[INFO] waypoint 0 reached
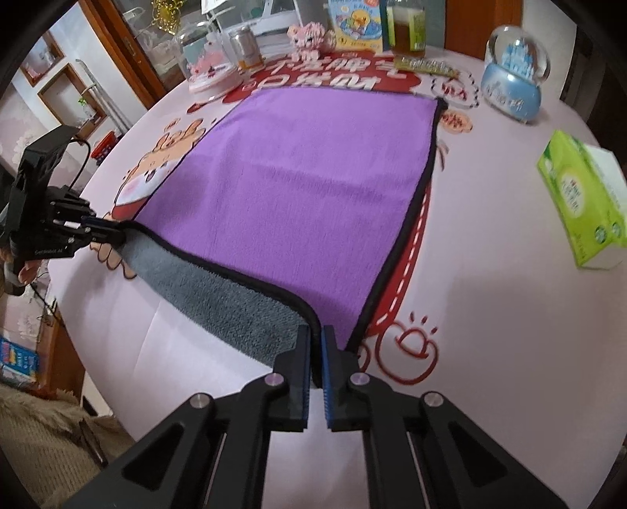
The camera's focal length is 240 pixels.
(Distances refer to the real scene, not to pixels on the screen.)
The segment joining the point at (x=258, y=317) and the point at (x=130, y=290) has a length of 16.8 cm.
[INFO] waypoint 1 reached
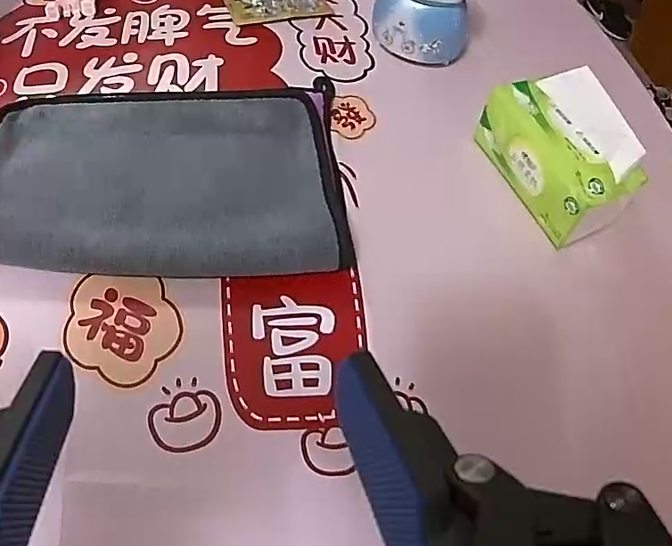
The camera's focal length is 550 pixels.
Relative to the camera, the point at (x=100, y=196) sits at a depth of 37.8 cm.
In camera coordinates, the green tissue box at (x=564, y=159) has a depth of 39.7 cm.
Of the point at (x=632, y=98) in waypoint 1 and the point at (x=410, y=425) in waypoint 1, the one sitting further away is the point at (x=632, y=98) in waypoint 1.
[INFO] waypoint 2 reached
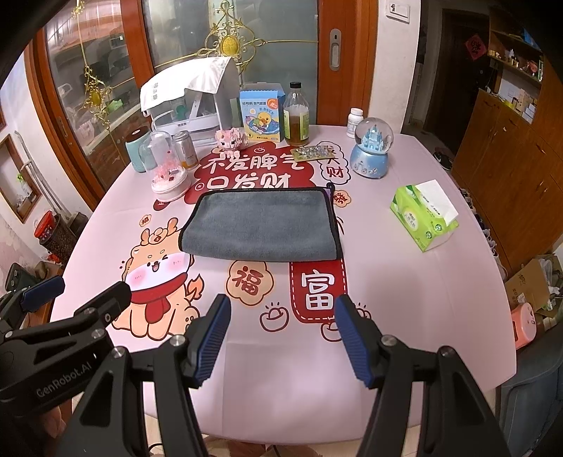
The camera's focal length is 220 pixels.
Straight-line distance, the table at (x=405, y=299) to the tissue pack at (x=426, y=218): 15.8 cm.
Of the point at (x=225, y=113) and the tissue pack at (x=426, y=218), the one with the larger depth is the point at (x=225, y=113).
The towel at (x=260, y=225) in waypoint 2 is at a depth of 41.5 cm.
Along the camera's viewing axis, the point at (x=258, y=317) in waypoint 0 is 15.4 cm out.
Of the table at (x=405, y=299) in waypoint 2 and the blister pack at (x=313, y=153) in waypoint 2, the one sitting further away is the blister pack.
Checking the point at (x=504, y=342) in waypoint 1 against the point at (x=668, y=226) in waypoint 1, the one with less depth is the point at (x=504, y=342) in waypoint 1.
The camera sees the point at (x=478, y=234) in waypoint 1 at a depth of 42.8 cm.
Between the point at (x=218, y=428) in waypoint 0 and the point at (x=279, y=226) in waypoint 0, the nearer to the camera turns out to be the point at (x=218, y=428) in waypoint 0.
